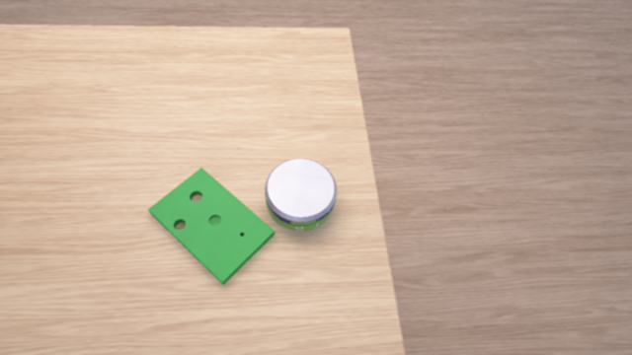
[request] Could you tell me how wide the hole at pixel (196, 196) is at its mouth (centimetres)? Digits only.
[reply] 1.5
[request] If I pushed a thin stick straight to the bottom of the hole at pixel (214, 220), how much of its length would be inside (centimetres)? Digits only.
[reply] 0.5
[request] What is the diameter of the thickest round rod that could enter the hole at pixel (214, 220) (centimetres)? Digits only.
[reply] 1.4
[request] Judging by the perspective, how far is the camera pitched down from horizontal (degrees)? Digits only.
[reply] 59
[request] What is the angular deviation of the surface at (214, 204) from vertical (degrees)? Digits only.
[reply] 90
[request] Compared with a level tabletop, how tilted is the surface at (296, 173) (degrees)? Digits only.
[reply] 0
